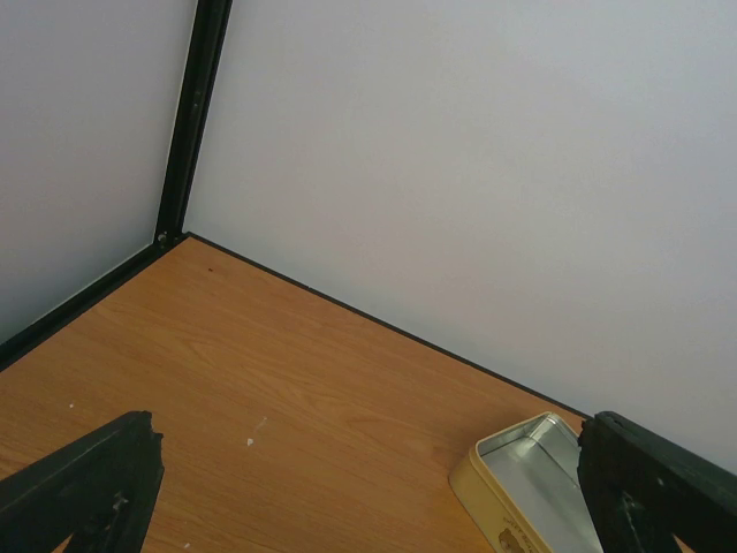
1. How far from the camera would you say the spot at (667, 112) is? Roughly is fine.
Estimated at 21 in.
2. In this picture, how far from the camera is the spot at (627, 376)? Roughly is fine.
The depth is 27 in.
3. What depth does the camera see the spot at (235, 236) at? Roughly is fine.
Looks like 28 in.
